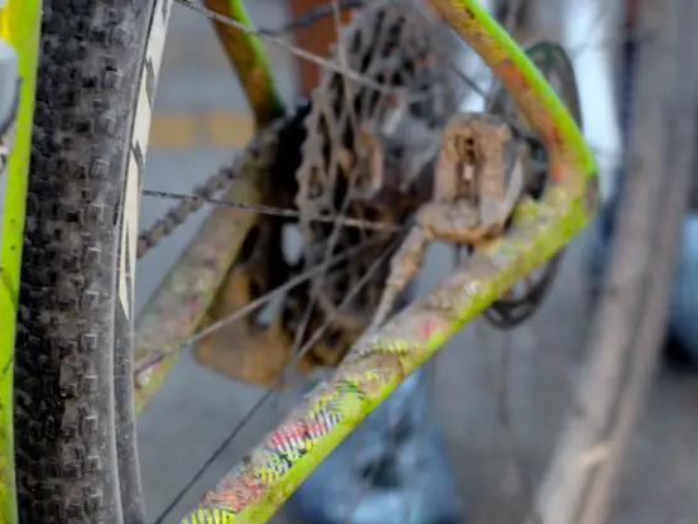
Report the depth value at the bicycle chain at column 218, row 181.
[A] 43.4 centimeters
[B] 26.8 centimeters
[C] 70.3 centimeters
[D] 16.5 centimeters
C
